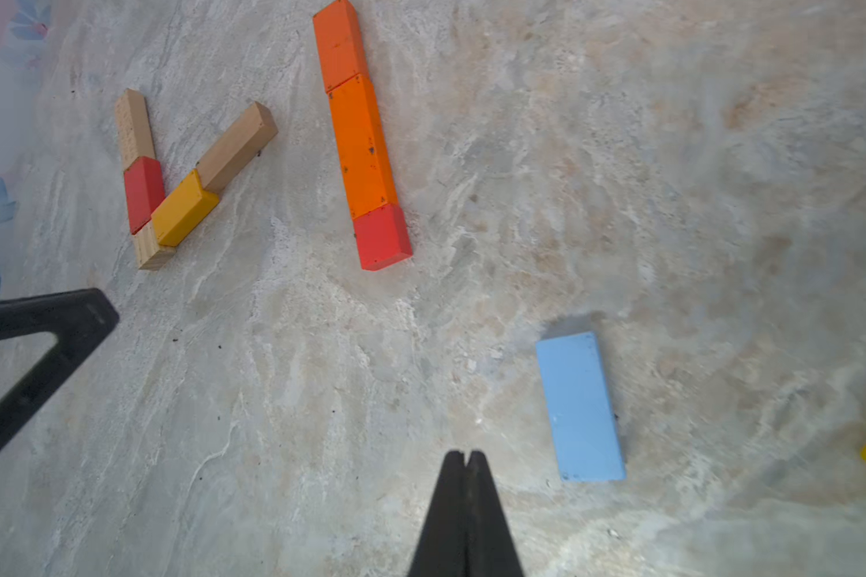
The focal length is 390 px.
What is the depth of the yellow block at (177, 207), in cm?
30.6
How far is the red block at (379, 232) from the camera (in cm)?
22.9
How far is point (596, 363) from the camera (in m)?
0.180
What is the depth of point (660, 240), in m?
0.189
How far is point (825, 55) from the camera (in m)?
0.173
